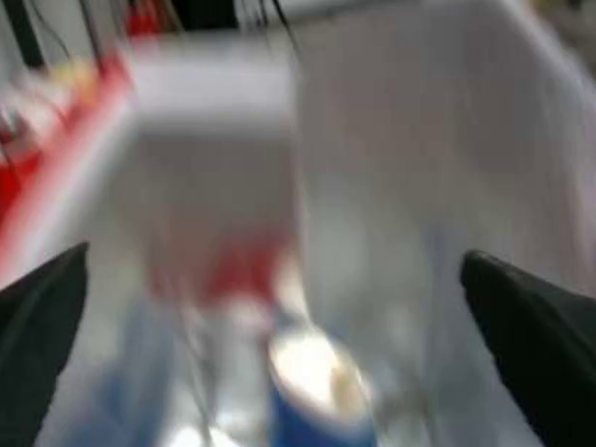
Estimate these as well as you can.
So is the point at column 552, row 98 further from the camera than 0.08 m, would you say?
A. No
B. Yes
B. Yes
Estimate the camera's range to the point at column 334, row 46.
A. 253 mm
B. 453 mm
A. 253 mm
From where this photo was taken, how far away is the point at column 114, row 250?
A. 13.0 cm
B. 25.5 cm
B. 25.5 cm
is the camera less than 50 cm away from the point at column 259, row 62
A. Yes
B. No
A. Yes
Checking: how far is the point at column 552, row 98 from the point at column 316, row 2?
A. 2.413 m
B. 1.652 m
A. 2.413 m
